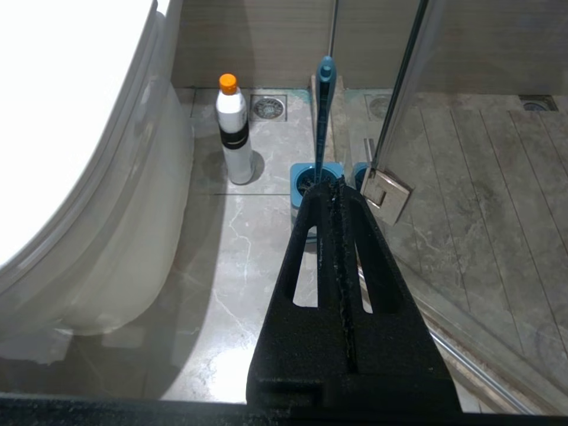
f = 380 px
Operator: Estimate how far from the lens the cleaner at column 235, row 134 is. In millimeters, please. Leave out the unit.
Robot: 706
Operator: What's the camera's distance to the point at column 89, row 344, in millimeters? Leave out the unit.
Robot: 691
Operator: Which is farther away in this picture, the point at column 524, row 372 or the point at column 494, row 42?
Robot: point at column 524, row 372
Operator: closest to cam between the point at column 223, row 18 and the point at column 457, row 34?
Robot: point at column 457, row 34
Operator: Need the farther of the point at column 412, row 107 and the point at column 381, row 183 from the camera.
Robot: point at column 381, row 183
